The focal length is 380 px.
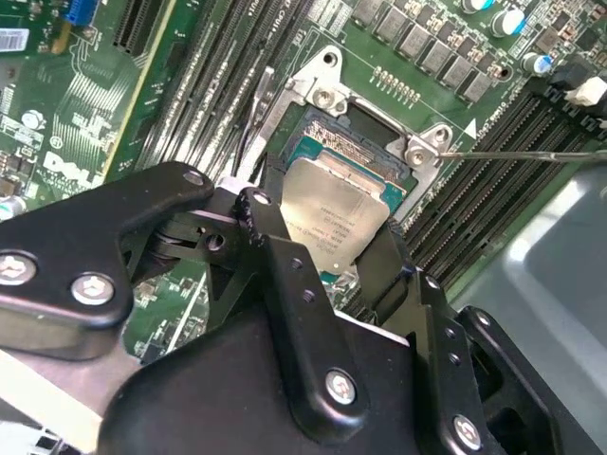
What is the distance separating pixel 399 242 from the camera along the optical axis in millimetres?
141

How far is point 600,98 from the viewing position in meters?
0.138

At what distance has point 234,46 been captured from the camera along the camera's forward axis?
0.143 meters

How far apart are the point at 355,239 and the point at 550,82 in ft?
0.308

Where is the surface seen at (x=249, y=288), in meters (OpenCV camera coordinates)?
(-0.013, 0.016, 0.094)

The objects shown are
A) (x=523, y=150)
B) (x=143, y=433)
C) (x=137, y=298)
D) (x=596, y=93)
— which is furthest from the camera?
(x=137, y=298)

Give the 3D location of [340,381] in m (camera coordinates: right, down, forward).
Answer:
(0.007, 0.027, 0.064)

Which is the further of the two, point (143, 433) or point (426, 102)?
point (426, 102)

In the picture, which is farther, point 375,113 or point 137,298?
point 137,298

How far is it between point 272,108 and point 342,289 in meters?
0.096

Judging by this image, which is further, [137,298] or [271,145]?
[137,298]

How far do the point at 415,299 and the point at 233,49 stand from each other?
112 mm

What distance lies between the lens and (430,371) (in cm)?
8.0

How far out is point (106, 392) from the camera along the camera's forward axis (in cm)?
5.8

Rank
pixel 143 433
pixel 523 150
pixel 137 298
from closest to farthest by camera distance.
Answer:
1. pixel 143 433
2. pixel 523 150
3. pixel 137 298

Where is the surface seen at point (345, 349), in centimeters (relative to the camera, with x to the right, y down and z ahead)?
(0.8, 2.4, 7.2)

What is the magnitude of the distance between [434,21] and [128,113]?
115 millimetres

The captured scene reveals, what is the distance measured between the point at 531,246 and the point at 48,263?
19.0 centimetres

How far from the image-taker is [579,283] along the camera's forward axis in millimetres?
147

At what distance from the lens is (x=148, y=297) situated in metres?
0.199

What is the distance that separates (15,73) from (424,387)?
0.183m

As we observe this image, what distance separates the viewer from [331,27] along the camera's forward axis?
0.141m

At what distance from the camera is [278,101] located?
0.152 metres
